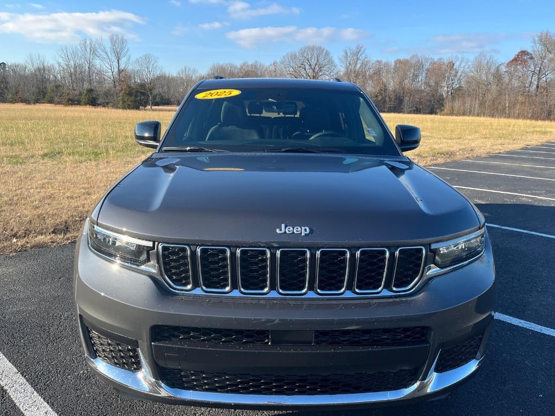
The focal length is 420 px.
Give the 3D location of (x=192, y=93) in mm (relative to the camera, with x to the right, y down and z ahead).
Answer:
(-726, -981, 3617)

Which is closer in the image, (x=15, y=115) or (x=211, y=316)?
(x=211, y=316)

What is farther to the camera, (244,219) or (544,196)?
(544,196)

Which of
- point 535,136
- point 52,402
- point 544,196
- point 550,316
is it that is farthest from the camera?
point 535,136

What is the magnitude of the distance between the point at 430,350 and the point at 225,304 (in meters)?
0.87

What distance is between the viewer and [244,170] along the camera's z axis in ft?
7.88

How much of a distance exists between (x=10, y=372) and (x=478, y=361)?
8.65ft

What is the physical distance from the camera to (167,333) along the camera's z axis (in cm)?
173

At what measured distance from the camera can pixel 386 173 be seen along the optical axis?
98.0 inches

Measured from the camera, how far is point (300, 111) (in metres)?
3.42

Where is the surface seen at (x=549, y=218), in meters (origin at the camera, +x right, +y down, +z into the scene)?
(4.11, 0.15, 6.38)

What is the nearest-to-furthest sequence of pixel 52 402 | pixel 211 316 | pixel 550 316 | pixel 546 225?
1. pixel 211 316
2. pixel 52 402
3. pixel 550 316
4. pixel 546 225

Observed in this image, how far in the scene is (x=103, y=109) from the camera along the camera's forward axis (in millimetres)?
56250

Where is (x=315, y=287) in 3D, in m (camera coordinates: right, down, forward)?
(0.16, 0.33, 1.75)

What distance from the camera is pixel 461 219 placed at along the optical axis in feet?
6.47

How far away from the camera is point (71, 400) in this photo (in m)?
2.34

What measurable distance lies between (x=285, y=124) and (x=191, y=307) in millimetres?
1960

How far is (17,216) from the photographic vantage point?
5.51m

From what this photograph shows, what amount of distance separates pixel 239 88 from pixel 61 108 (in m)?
62.7

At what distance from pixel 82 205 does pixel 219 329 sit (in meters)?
5.21

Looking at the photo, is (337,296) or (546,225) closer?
(337,296)

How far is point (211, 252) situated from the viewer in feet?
5.70

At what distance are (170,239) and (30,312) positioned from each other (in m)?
2.24
